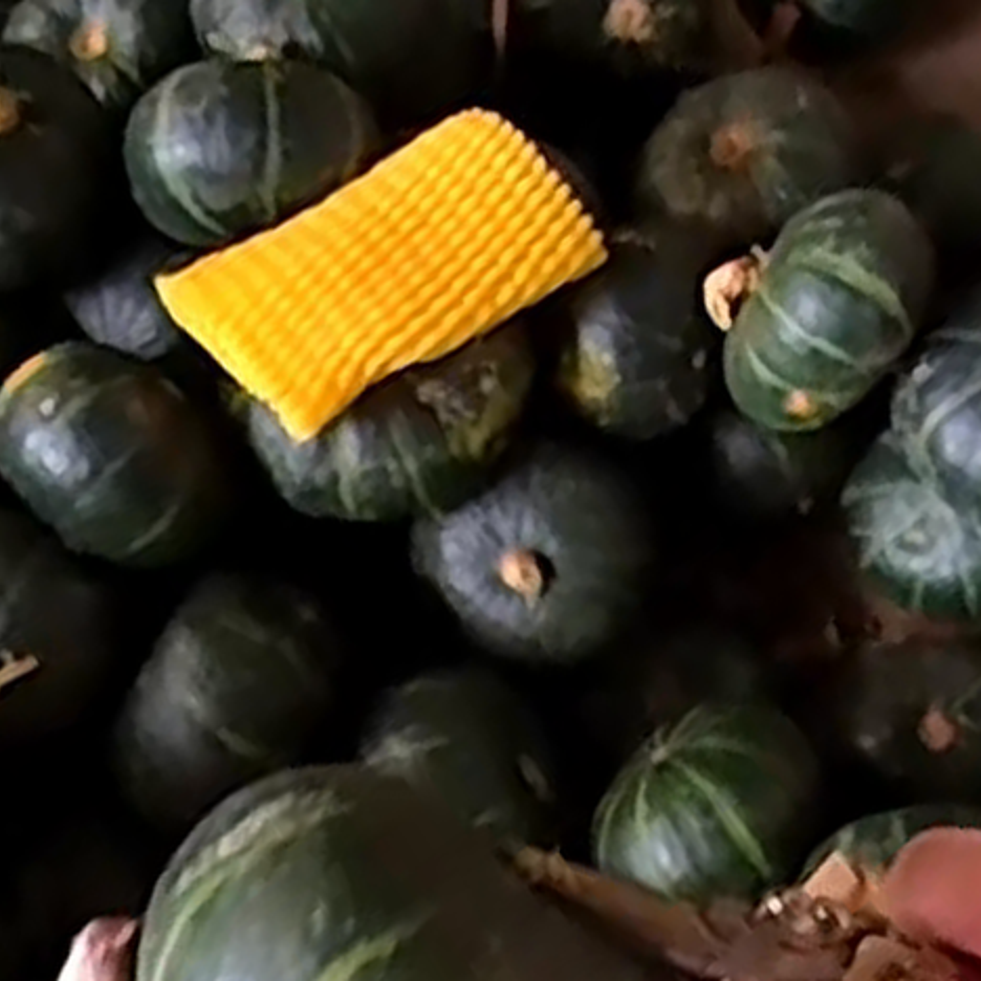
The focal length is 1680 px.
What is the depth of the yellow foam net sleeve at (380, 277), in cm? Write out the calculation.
Endpoints: (221, 369), (557, 169)
True span ≈ 12.4 cm
Apparent span = √((557 − 221)² + (369 − 169)²) = 391 px
Distance from the camera = focal length × true span / apparent span = 1680 × 12.4 / 391 = 53.3 cm
